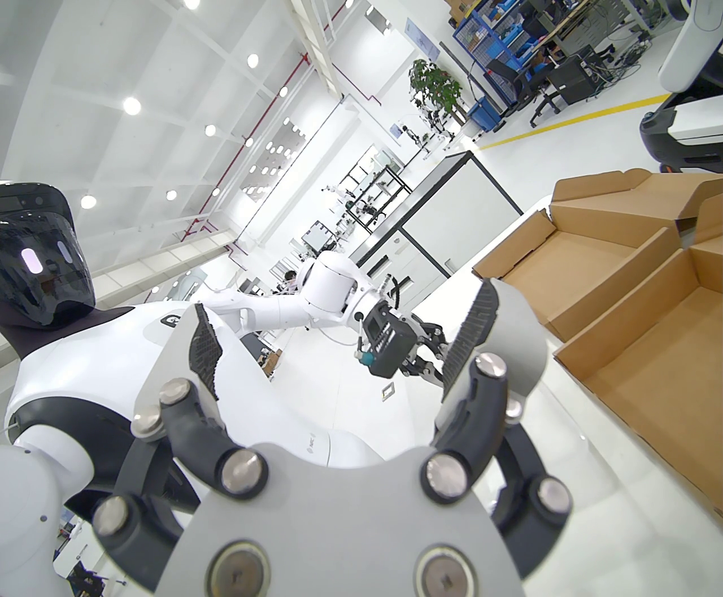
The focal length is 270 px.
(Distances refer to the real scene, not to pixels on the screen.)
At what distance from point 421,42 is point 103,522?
19.143 feet

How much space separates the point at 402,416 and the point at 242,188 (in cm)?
574.2

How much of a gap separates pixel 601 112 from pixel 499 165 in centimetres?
122.9

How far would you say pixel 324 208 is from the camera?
223.00 inches

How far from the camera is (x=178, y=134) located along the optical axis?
160.85 inches

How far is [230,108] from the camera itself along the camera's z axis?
4.53 meters

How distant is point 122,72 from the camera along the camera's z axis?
9.480ft

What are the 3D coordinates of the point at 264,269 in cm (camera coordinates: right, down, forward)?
(-182.7, -45.7, 601.3)

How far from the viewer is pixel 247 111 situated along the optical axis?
4.97 metres

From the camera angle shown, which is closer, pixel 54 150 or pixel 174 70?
pixel 54 150

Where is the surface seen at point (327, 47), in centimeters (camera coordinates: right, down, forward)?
(-33.7, -441.6, 469.0)

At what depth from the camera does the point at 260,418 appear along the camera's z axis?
17.15 inches

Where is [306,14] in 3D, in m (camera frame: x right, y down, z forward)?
(-0.594, -4.266, 3.925)

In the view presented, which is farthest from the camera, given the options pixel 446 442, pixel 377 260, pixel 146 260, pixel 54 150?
pixel 146 260

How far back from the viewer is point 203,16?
3096 mm

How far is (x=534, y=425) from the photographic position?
0.37 metres

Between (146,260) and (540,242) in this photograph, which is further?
(146,260)

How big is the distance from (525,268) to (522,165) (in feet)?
9.82

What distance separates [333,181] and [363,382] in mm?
4425

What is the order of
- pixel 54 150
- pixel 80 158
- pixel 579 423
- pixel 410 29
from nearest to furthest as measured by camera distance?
pixel 579 423 < pixel 54 150 < pixel 80 158 < pixel 410 29

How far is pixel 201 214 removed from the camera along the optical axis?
5.84 m

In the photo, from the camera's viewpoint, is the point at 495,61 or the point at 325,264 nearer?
the point at 325,264

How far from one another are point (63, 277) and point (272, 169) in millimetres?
5965
